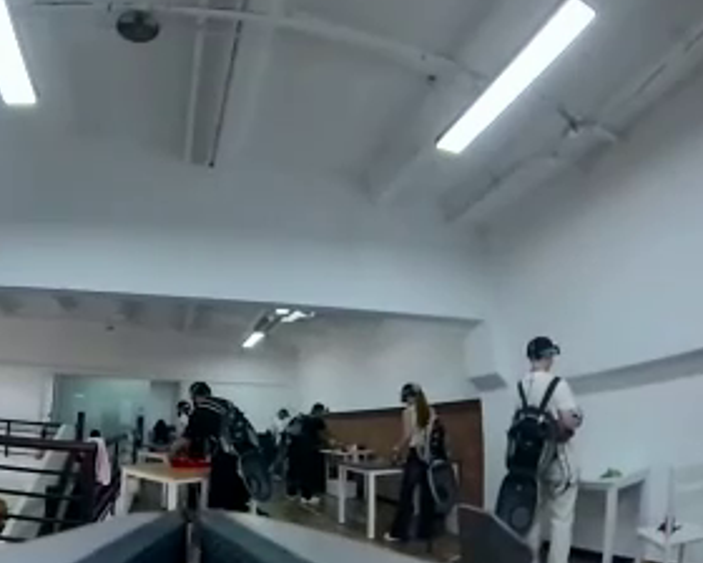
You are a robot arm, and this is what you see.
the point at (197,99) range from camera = 268 centimetres
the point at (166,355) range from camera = 522 centimetres
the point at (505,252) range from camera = 421 centimetres
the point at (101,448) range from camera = 223 centimetres
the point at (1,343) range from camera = 403 centimetres
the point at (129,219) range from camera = 282 centimetres
